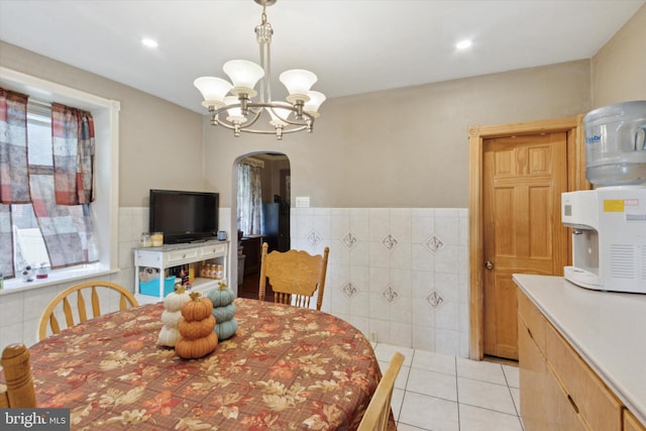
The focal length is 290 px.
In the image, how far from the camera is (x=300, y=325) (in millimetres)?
1427

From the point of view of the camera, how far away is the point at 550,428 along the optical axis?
1.21 metres

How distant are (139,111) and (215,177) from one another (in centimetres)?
103

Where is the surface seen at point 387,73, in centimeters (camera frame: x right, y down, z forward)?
(55, -122, 248)

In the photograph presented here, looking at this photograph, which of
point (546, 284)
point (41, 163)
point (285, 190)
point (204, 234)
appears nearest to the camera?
point (546, 284)

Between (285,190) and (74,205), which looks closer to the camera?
(74,205)

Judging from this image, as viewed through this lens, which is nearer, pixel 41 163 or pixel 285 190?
pixel 41 163

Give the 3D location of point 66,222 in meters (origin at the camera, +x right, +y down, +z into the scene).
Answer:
(-2.27, 0.06, 2.54)

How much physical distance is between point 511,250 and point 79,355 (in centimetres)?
295

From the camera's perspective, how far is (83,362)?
1.05m

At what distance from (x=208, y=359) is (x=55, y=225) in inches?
93.1

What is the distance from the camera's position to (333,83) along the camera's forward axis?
8.75ft

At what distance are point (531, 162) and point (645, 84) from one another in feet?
2.82

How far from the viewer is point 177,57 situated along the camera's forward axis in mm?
2256

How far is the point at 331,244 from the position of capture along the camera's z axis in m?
3.00

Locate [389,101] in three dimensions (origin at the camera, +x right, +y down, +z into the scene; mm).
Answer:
(641, -1105, 2793)

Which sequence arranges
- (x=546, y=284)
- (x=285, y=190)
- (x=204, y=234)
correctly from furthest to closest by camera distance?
(x=285, y=190), (x=204, y=234), (x=546, y=284)

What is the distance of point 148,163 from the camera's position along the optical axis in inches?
119

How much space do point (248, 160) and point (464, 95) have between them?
4121 millimetres

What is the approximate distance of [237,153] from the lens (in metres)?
3.48

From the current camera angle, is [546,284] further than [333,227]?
No

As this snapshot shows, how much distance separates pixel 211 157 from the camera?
3.63 metres

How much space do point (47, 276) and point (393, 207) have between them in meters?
2.99
